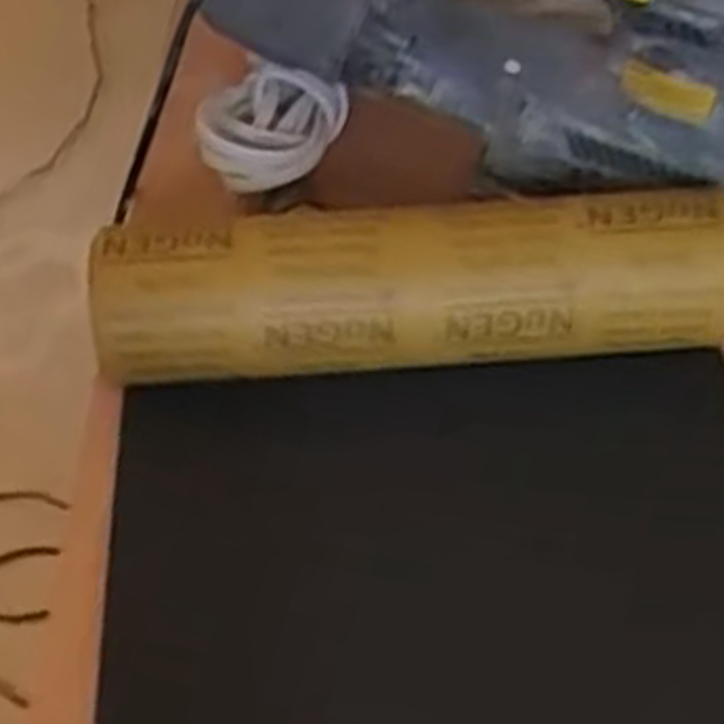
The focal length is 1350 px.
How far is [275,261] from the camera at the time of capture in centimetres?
63.3

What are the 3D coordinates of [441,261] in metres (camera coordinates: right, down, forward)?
(0.037, -0.047, 0.640)

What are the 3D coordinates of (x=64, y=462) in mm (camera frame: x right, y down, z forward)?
(-354, 119, 1598)

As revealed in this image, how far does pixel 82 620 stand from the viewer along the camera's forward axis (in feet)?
4.682

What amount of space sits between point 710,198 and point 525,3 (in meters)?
0.176

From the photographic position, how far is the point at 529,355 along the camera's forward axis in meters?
0.656

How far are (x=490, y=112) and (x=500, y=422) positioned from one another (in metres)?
0.168

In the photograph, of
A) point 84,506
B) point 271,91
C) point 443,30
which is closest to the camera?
point 443,30

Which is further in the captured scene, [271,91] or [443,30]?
[271,91]

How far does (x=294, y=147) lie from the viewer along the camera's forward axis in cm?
73.5

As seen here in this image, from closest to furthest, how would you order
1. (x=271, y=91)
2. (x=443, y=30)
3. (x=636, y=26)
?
(x=636, y=26)
(x=443, y=30)
(x=271, y=91)

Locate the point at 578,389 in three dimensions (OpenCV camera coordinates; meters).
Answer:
(0.107, 0.014, 0.676)

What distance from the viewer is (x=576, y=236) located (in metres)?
0.637

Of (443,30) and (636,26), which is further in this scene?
(443,30)

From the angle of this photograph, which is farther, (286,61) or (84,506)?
(84,506)

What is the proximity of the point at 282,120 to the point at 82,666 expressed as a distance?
802 mm

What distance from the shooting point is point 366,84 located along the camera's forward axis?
751 millimetres

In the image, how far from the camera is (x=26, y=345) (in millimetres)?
1772

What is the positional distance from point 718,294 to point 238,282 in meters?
0.224

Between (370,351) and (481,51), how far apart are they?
0.167 metres

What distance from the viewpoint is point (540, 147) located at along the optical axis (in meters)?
0.711

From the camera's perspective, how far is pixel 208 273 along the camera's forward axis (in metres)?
0.634

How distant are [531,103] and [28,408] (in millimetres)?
1141
